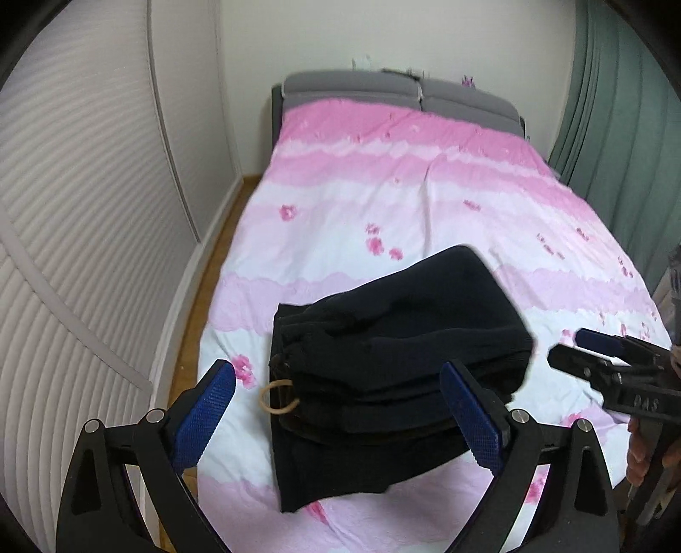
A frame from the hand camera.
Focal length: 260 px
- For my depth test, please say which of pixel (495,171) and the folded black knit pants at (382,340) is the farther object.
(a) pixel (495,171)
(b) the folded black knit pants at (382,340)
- a
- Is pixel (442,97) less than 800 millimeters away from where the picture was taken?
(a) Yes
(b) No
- b
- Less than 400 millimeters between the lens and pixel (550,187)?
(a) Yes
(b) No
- b
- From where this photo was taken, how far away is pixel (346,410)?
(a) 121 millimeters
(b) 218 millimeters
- b
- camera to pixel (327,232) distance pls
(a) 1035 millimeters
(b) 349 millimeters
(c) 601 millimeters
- c
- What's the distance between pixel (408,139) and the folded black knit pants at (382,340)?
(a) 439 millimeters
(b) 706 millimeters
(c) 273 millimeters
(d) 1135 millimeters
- d
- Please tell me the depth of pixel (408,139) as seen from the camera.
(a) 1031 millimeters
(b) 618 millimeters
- a
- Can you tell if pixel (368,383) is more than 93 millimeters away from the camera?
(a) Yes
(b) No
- a
